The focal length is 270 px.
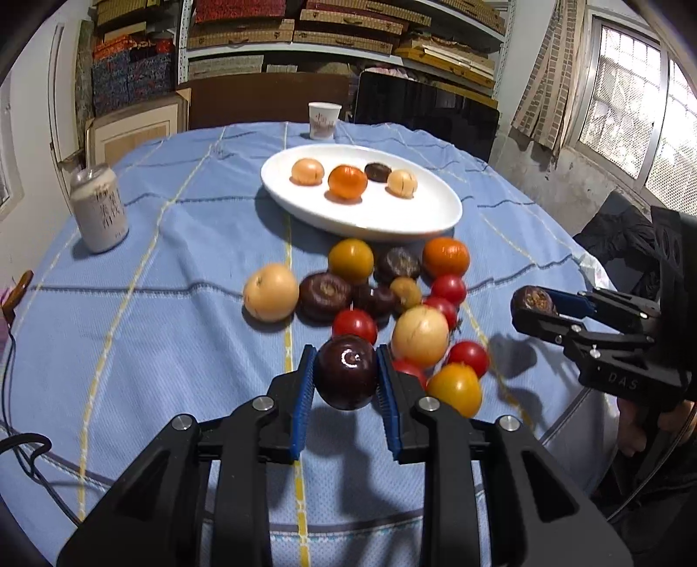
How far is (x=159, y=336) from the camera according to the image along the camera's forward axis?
0.163 meters

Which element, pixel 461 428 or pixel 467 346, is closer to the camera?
pixel 461 428

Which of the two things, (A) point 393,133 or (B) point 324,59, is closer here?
(A) point 393,133

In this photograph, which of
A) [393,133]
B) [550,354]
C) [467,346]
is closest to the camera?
[467,346]

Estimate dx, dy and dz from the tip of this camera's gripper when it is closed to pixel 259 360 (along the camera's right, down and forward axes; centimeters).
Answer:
(-5.5, 1.3, 3.4)

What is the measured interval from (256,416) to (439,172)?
53.6cm

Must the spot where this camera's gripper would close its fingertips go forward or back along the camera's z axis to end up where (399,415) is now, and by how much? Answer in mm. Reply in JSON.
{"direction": "back", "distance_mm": 55}

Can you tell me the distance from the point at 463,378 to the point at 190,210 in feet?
1.071

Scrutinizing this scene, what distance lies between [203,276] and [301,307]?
0.088 m

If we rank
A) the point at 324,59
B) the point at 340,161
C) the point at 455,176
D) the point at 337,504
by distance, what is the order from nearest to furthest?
the point at 337,504 → the point at 340,161 → the point at 455,176 → the point at 324,59

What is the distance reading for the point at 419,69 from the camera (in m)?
1.123

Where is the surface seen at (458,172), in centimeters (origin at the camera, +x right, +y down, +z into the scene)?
(23.4, -23.7, 48.0)

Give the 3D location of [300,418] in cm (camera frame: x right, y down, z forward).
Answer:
(-1.4, 4.1, 7.7)

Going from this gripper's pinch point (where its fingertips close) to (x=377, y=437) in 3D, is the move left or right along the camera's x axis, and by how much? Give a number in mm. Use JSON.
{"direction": "right", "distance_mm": 20}

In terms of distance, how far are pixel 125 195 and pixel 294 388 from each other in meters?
0.408

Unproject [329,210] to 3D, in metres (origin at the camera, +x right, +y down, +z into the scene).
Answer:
(-0.016, -0.088, 0.295)

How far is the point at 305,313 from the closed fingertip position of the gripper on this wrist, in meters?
0.078

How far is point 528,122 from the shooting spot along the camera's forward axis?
43.29 inches

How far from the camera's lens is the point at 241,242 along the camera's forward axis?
25.0 cm

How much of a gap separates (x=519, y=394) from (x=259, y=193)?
1.175 ft

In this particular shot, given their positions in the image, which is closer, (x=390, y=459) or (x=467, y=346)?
(x=390, y=459)

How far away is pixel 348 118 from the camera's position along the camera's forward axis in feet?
4.117

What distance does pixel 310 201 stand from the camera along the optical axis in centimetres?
30.2

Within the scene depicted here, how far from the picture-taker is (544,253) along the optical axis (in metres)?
0.329

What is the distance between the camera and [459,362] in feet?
0.524

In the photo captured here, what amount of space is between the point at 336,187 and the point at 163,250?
205 mm

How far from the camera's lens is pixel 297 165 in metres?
0.320
